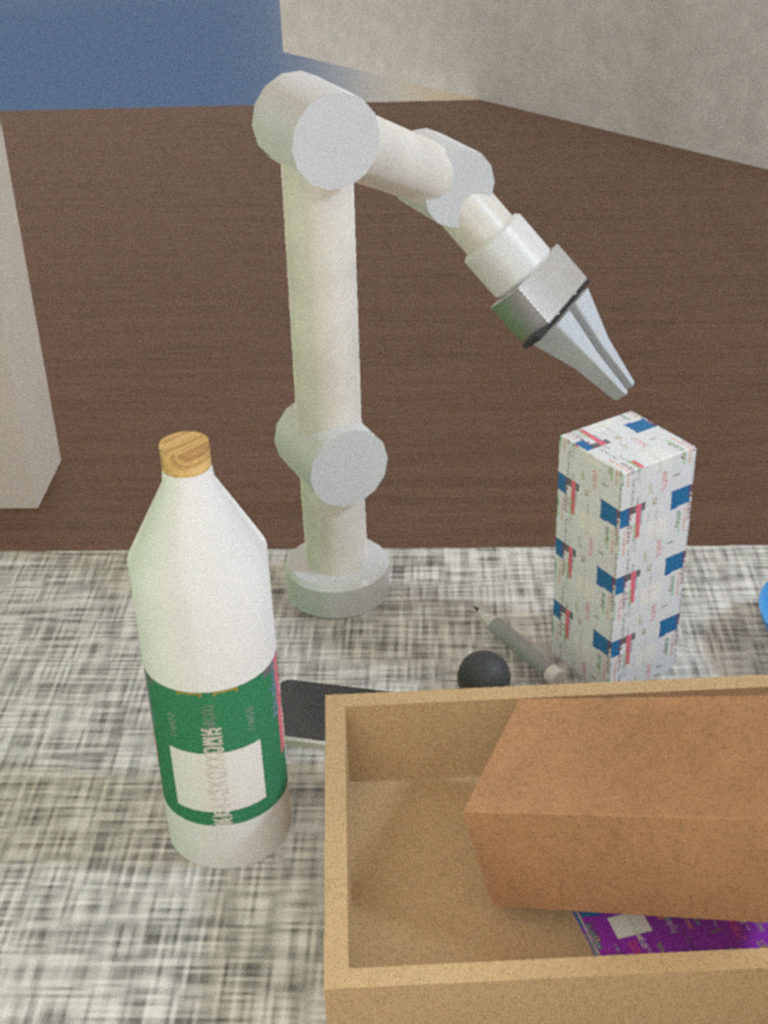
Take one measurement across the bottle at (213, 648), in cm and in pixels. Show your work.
Real size ~ 8.6 cm
Edge pixels: (142, 659), (275, 640)
Size in pixels = sqrt((275 - 142)**2 + (659 - 640)**2) = 134 px
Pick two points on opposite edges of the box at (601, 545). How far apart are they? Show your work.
Real size ~ 10.0 cm
Edge pixels: (556, 544), (685, 549)
Size in pixels = sqrt((685 - 556)**2 + (549 - 544)**2) = 129 px
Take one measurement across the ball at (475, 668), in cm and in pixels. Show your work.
Real size ~ 3.9 cm
Edge pixels: (458, 670), (508, 667)
Size in pixels = sqrt((508 - 458)**2 + (670 - 667)**2) = 50 px
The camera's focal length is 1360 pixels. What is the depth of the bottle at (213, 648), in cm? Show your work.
Depth = focal length * real size / size in pixels = 1360 * 8.6 / 134 = 87.3 cm
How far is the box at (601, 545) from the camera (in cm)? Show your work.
Depth = focal length * real size / size in pixels = 1360 * 10.0 / 129 = 105.4 cm
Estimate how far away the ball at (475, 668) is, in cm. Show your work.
Depth = focal length * real size / size in pixels = 1360 * 3.9 / 50 = 106.1 cm
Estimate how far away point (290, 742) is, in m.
1.047
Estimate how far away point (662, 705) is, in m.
0.905
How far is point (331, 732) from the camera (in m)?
0.947
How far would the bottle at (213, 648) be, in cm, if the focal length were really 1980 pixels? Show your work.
Depth = focal length * real size / size in pixels = 1980 * 8.6 / 134 = 127.1 cm
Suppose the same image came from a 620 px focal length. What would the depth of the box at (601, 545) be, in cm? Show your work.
Depth = focal length * real size / size in pixels = 620 * 10.0 / 129 = 48.1 cm
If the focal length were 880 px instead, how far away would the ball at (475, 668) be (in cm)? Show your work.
Depth = focal length * real size / size in pixels = 880 * 3.9 / 50 = 68.6 cm
